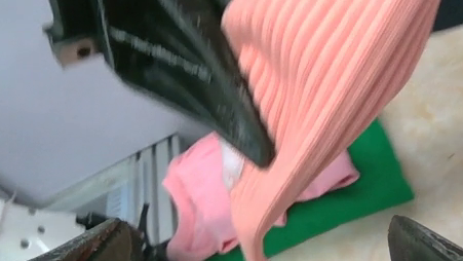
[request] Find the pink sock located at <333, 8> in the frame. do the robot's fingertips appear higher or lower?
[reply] Lower
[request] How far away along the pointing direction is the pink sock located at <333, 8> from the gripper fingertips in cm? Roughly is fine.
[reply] 2 centimetres
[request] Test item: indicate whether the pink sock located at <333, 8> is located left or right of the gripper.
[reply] Right
